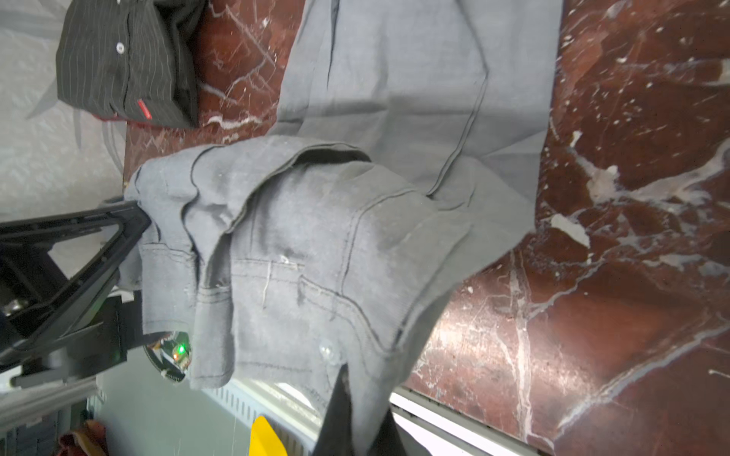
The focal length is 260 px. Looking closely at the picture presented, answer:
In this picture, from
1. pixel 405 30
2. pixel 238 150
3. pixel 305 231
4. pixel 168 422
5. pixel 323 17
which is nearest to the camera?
pixel 305 231

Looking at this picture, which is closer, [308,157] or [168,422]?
[308,157]

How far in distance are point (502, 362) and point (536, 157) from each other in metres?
0.146

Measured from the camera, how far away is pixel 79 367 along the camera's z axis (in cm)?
27.7

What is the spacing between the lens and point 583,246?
17.5cm

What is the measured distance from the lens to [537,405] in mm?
187

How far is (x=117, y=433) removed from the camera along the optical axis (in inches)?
19.93

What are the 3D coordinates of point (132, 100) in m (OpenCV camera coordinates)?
(-0.319, -0.173, 0.367)

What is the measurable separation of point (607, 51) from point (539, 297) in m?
0.161

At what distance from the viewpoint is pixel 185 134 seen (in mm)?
405

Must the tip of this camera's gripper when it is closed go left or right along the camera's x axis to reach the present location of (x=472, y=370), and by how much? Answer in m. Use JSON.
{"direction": "right", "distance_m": 0.095}

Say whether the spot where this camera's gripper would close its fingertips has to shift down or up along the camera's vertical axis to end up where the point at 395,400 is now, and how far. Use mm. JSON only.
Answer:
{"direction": "down", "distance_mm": 97}

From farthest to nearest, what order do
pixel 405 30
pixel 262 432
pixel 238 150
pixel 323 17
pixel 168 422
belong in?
pixel 168 422, pixel 262 432, pixel 323 17, pixel 405 30, pixel 238 150

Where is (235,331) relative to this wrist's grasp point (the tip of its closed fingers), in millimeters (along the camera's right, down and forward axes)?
(-66, 3, 49)

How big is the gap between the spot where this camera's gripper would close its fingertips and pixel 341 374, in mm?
9

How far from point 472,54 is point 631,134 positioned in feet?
0.379

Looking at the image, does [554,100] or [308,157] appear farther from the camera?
[554,100]

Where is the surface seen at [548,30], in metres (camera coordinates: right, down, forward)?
(0.135, -0.130, 0.179)

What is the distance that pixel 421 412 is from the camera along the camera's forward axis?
224mm

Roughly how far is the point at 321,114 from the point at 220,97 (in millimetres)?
203

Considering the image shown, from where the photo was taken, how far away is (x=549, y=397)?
183 mm

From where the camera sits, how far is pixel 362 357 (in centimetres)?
7.6

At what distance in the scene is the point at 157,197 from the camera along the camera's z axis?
0.159 metres

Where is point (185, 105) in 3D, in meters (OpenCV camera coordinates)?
(-0.246, -0.168, 0.371)

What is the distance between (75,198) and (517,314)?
0.774m

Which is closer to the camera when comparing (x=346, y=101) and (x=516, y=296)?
(x=516, y=296)

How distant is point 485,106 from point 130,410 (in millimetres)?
718
